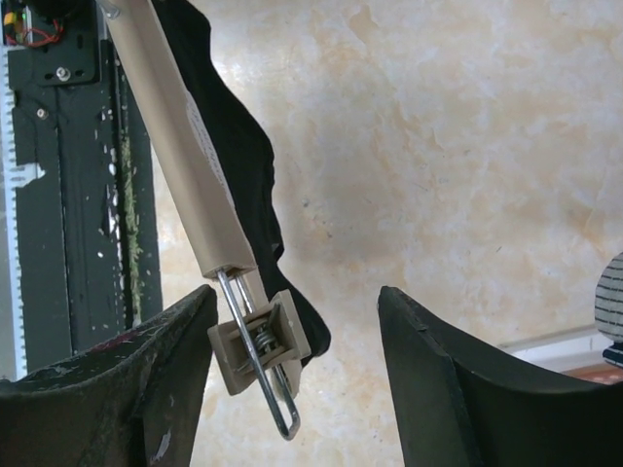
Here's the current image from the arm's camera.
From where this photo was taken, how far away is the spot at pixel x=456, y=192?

44.0 centimeters from the camera.

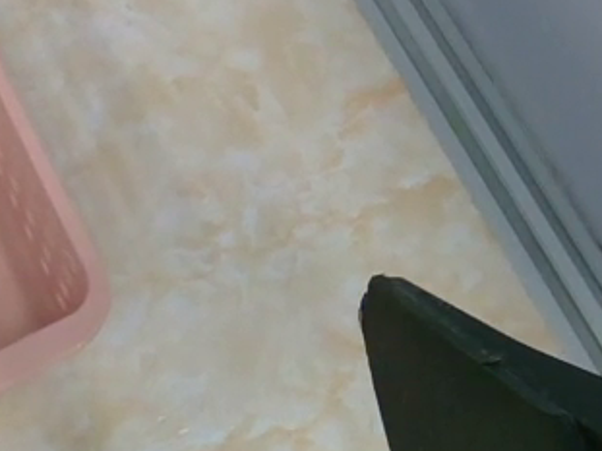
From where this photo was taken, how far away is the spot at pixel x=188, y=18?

38.9 centimeters from the camera.

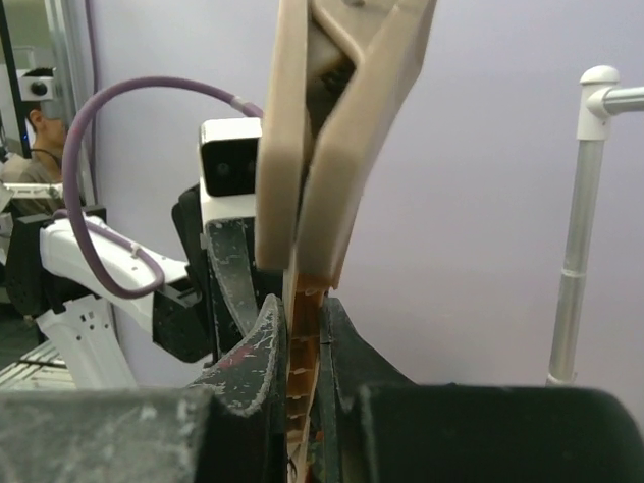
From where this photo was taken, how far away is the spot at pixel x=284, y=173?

8.1 centimeters from the camera.

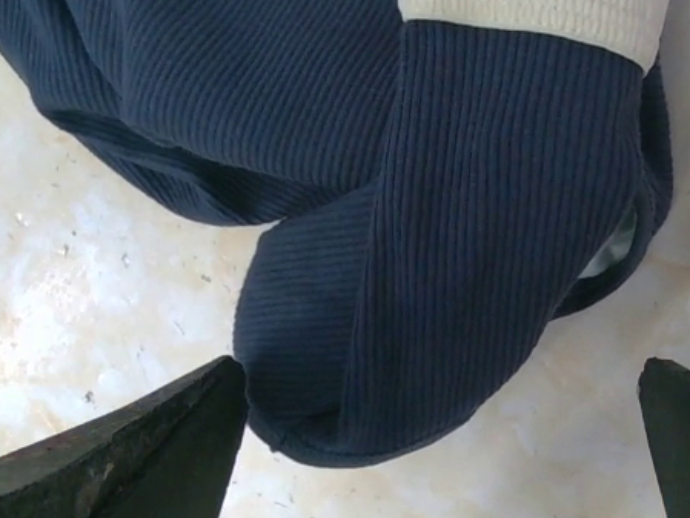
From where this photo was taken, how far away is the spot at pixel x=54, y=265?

23.5 centimeters from the camera.

